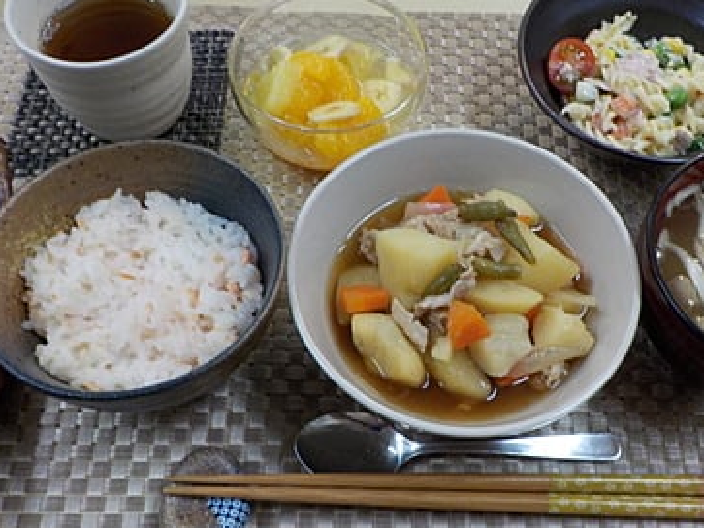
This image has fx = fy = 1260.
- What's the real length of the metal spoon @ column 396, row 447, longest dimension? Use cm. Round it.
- 13cm
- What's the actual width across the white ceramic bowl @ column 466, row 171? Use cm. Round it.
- 15cm
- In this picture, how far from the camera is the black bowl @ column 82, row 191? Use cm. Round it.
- 54cm
